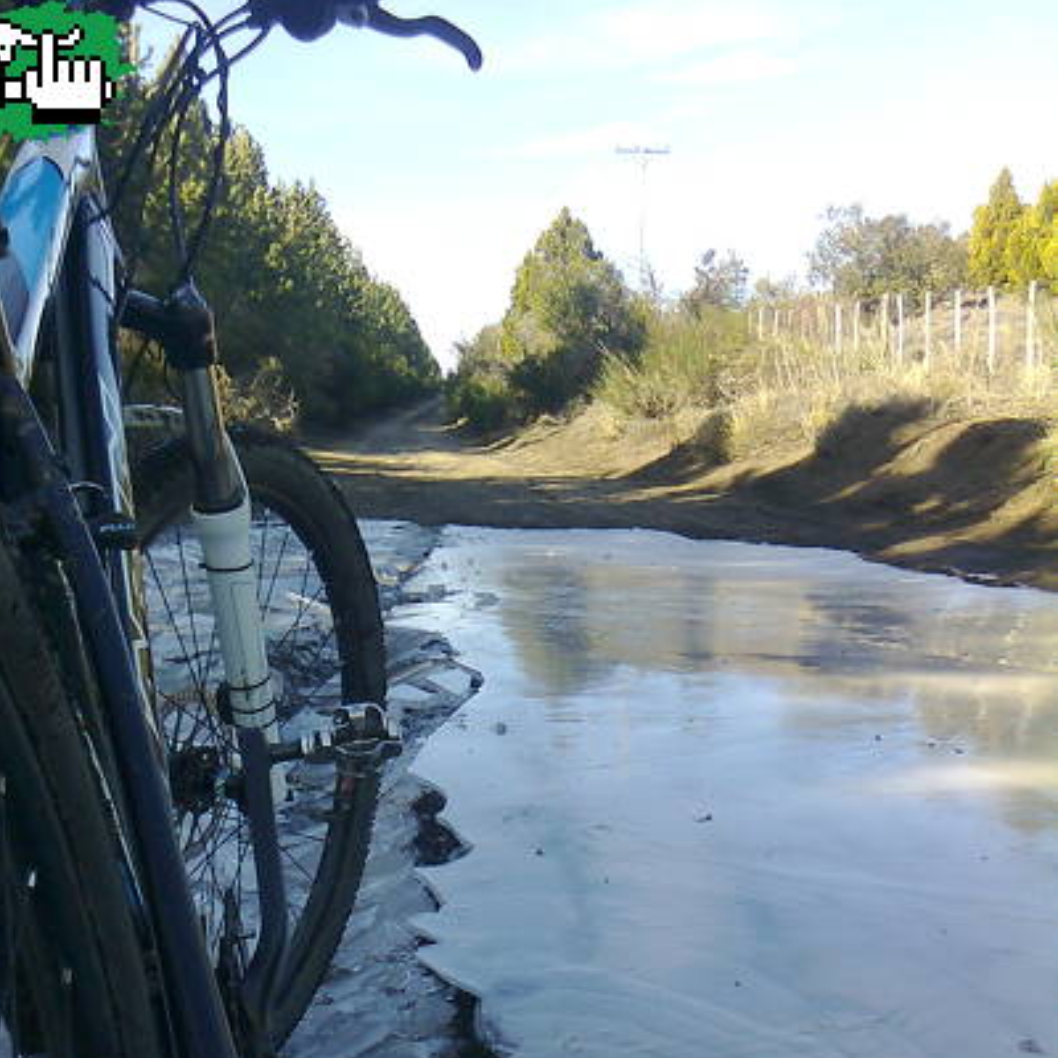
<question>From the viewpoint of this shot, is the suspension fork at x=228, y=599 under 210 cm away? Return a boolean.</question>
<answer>True</answer>
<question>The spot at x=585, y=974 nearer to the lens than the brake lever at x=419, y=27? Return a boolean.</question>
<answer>False</answer>
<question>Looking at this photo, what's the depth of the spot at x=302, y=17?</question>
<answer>~136.5 cm</answer>
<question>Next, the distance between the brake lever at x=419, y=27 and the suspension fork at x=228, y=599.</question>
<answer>~42.1 cm</answer>
